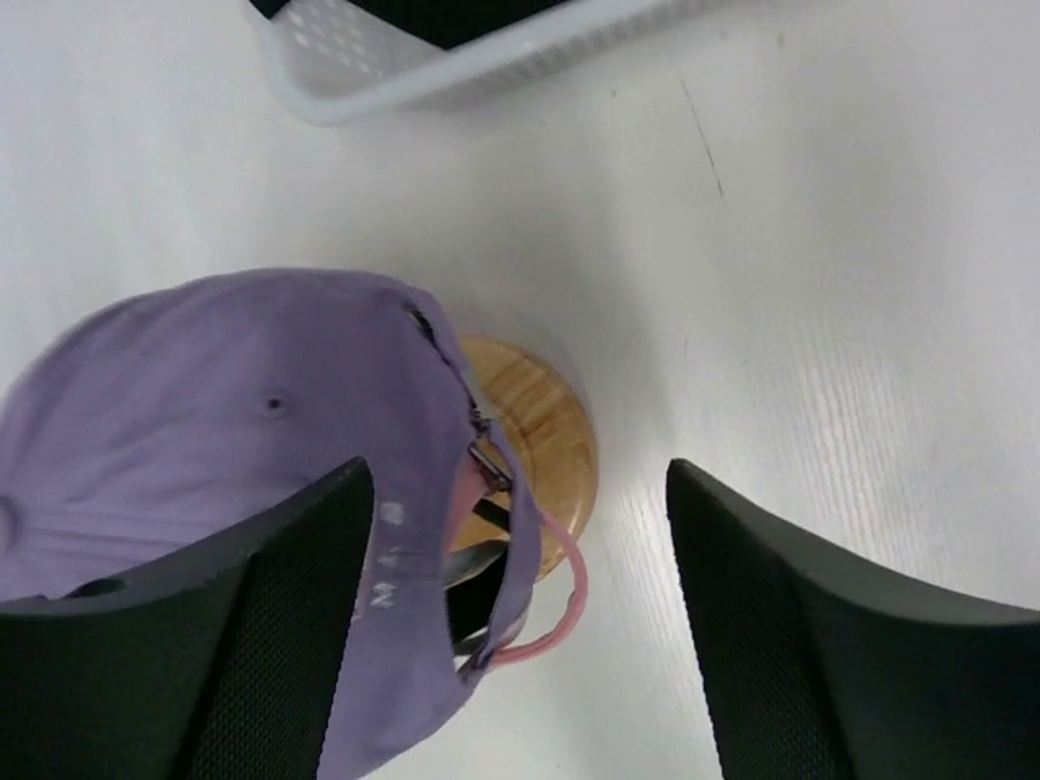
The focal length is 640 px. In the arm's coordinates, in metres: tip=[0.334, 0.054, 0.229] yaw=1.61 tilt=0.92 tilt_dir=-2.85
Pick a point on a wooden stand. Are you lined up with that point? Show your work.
Wooden stand: pixel (540, 410)
Where the gripper would land if lowered straight down: (641, 413)
Gap right in the image ~ -0.052 m
Gap up in the image ~ 0.002 m
Image right, in the arm's axes = (cos(yaw), sin(yaw)) = (cos(1.61), sin(1.61)) = (-0.039, 0.999)
Image up, in the arm's axes = (-sin(yaw), cos(yaw)) = (-0.999, -0.039)
Move = gap right * image right + gap up * image up = -0.052 * (-0.039, 0.999) + 0.002 * (-0.999, -0.039) = (0.000, -0.052) m
Target = tip + move = (0.334, 0.054) + (0.000, -0.052) = (0.334, 0.002) m
Length of the move = sqrt(0.000**2 + (-0.052)**2) = 0.052 m
Lined up (within 0.02 m)? 0.052 >= 0.02, so no
